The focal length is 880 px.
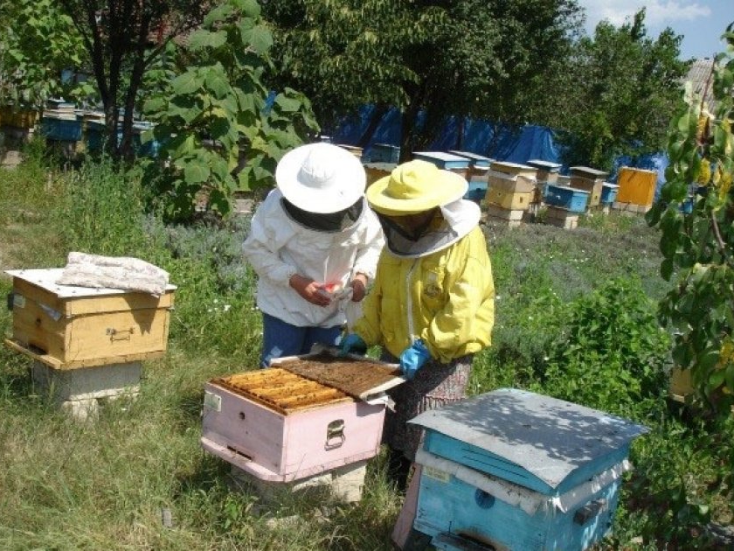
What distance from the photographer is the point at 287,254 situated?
3906 mm

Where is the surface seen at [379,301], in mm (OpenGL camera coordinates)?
(53, -107, -3659)

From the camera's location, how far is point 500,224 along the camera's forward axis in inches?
462

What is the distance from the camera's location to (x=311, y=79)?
505 inches

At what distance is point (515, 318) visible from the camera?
5.99 meters

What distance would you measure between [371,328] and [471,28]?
43.4 feet

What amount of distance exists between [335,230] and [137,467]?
1.29 meters

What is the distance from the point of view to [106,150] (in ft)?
31.3

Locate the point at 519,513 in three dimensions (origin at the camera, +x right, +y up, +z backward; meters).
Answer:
(0.46, -0.72, -2.67)

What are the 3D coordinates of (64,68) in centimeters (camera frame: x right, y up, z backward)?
(-516, 352, -1490)

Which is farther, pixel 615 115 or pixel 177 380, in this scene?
pixel 615 115

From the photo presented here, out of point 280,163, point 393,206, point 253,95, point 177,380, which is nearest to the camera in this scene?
point 393,206

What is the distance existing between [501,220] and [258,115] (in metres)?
5.41

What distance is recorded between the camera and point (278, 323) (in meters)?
4.00

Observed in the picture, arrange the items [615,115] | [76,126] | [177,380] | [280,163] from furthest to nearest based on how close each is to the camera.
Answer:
[615,115] → [76,126] → [177,380] → [280,163]

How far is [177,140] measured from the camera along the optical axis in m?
6.94

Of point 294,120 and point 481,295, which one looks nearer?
point 481,295

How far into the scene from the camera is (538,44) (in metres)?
17.8

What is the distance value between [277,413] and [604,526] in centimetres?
120

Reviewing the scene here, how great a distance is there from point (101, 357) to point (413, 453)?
1470mm

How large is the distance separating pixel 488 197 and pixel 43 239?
21.5ft

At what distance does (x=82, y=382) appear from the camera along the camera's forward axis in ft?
13.1

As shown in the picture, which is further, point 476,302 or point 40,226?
point 40,226
